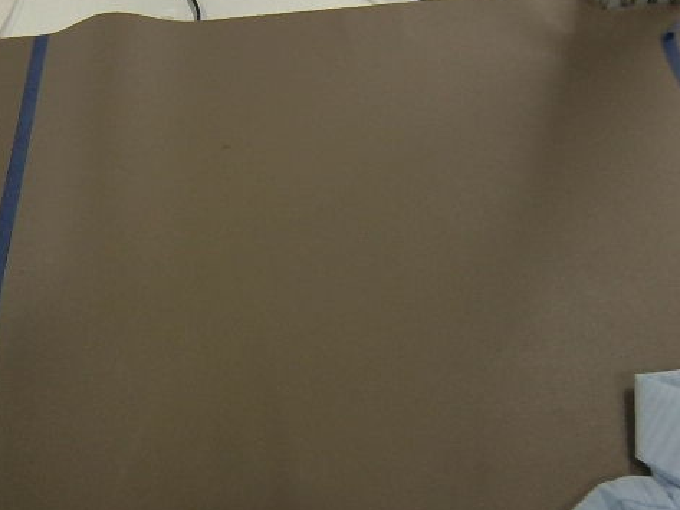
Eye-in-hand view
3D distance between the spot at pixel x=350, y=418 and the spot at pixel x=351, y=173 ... 14.3 cm.
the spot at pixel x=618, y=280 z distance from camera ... 33.3 cm.
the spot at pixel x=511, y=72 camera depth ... 41.7 cm.
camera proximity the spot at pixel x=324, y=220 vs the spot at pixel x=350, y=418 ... The spot at pixel x=350, y=418.
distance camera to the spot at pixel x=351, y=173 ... 37.3 cm.
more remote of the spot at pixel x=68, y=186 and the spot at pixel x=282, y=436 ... The spot at pixel x=68, y=186.
